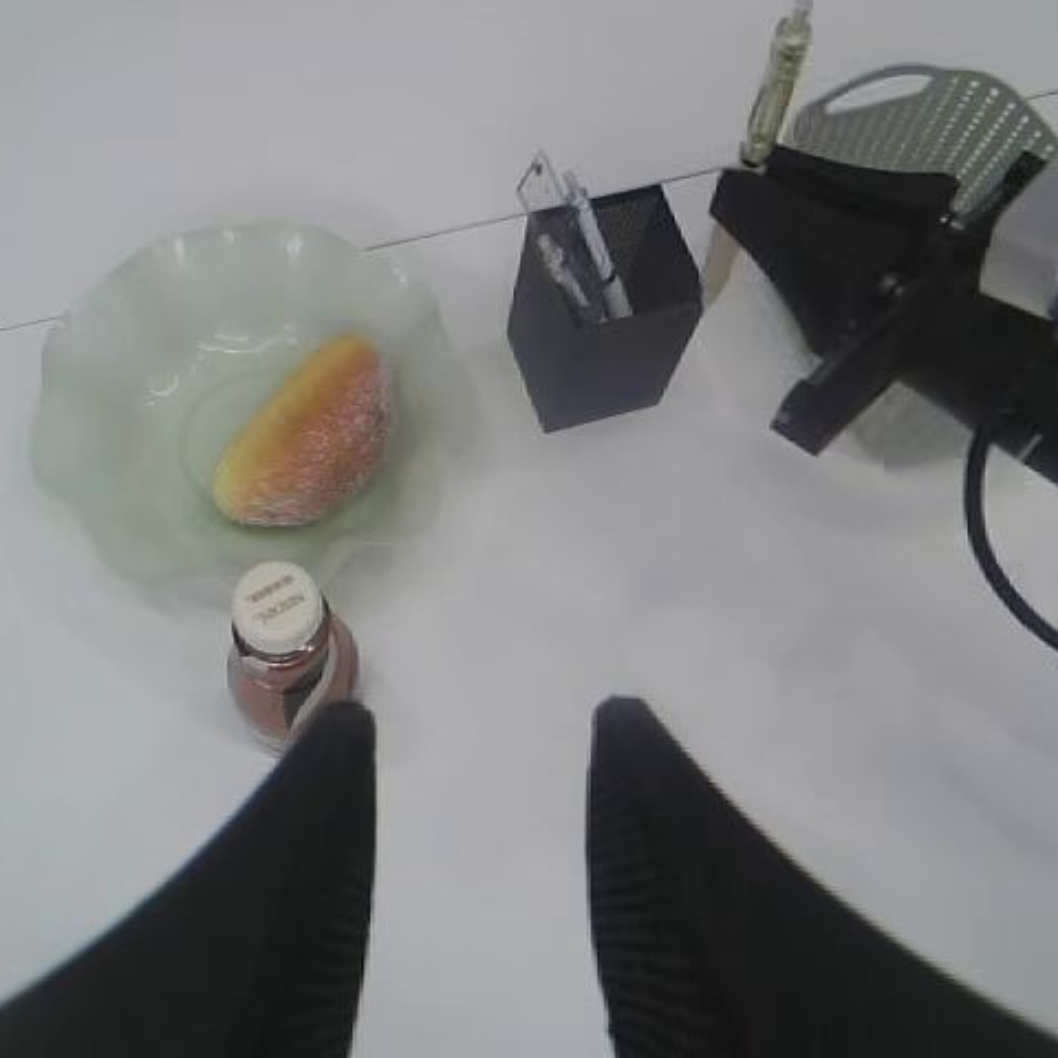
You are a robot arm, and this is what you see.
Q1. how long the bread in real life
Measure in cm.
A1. 10.7

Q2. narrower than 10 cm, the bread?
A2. yes

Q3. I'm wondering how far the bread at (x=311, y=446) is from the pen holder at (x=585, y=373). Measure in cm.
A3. 14.4

